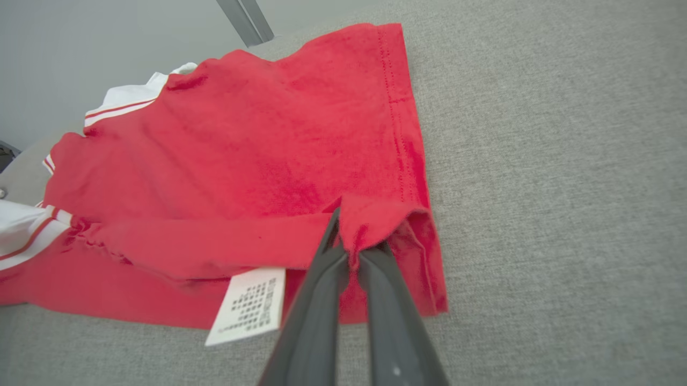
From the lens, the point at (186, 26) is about 58.8 cm away.
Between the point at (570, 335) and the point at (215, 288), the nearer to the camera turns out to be the point at (570, 335).
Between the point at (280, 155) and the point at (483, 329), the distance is 14.5 cm.
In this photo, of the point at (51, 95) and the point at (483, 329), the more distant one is the point at (51, 95).
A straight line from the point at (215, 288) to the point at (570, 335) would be 16.7 cm long.
